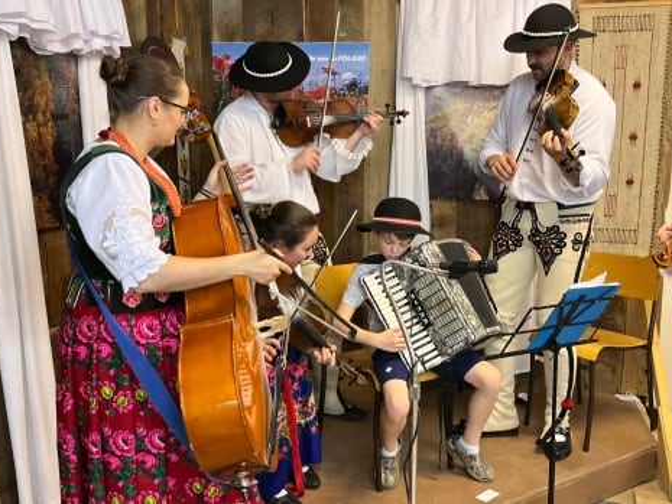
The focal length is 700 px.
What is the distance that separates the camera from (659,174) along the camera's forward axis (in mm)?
3294

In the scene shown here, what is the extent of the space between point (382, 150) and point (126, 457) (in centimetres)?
227

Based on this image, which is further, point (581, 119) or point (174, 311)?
point (581, 119)

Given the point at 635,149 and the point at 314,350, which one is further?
the point at 635,149

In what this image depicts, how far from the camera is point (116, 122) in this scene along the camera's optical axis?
161 cm

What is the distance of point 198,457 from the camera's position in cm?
149

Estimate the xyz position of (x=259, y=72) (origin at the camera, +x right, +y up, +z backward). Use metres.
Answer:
(-0.30, 0.71, -2.79)

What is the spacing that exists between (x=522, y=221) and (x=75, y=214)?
182cm

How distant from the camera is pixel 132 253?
4.74 ft

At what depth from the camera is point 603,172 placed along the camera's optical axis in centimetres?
261

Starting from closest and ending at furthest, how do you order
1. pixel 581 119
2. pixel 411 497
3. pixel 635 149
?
1. pixel 411 497
2. pixel 581 119
3. pixel 635 149

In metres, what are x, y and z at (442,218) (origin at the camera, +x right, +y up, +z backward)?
(0.56, 0.17, -3.62)

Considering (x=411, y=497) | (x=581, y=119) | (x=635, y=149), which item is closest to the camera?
(x=411, y=497)

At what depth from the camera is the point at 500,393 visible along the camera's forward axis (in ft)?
9.67

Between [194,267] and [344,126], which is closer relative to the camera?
[194,267]

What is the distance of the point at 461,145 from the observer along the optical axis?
3.51 metres

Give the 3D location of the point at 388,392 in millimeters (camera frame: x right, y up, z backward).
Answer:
(187, -502, -2489)

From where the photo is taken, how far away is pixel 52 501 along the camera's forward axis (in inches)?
92.6

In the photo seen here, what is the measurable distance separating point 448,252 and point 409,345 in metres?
0.46

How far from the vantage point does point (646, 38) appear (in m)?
3.20

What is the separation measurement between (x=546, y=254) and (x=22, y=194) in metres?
1.91

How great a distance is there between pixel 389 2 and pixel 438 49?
0.36 meters

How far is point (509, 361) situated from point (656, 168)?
4.09 ft
